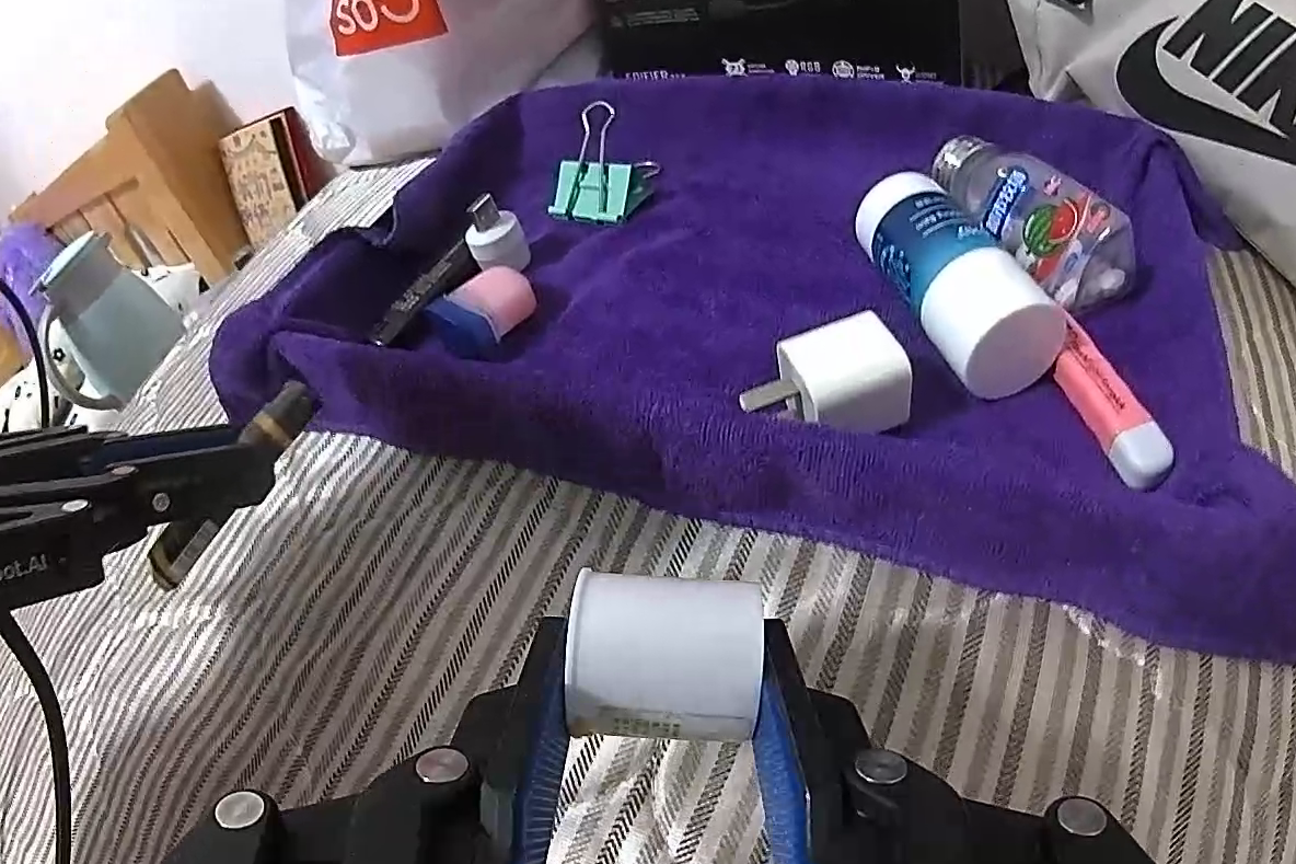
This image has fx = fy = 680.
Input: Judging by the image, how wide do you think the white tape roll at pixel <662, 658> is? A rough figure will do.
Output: Roughly 3 cm
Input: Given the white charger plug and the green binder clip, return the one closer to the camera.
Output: The white charger plug
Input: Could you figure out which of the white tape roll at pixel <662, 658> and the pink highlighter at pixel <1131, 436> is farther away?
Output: The pink highlighter
